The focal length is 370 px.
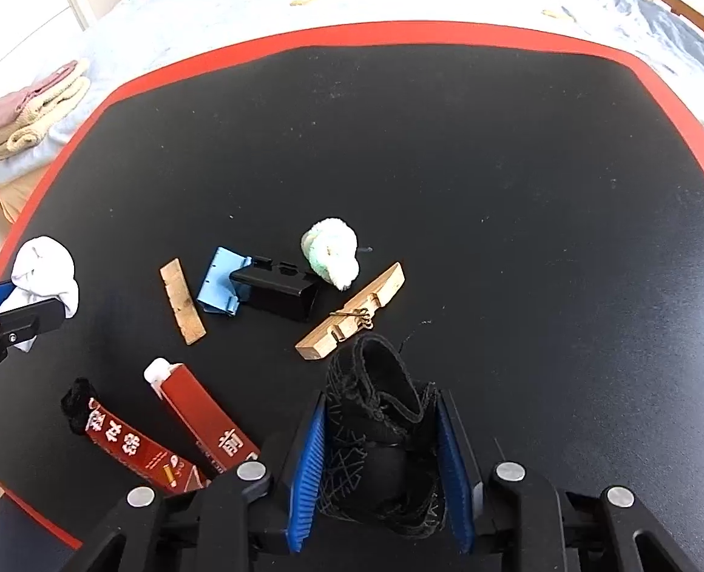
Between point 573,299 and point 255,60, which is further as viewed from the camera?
point 255,60

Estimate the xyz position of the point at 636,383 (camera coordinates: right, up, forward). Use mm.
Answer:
(127, -42, 128)

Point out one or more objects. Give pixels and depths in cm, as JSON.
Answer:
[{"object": "wooden clip", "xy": [354, 315], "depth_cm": 15.6}, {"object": "black block", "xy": [278, 293], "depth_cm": 16.7}, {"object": "black table", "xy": [499, 172], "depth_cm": 20.1}]

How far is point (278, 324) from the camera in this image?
17.4 cm

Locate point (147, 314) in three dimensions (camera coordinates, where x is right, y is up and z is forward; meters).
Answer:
(-0.117, -0.014, 0.191)

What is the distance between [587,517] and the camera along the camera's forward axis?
0.057 metres

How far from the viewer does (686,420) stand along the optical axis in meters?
0.111

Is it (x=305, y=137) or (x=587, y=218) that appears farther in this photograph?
(x=305, y=137)

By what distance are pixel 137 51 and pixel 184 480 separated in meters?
0.975

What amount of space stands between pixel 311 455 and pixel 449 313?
0.321 feet

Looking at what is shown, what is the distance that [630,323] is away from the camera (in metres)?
0.142

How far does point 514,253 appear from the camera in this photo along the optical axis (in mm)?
172

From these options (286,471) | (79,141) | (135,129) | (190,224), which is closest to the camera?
(286,471)

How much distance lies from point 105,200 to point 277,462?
289mm

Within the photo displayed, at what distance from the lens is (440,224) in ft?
0.617

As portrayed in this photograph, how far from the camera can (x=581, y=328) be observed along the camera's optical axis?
146 mm

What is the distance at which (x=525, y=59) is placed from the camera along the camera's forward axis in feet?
0.899

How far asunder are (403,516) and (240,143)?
25.7cm
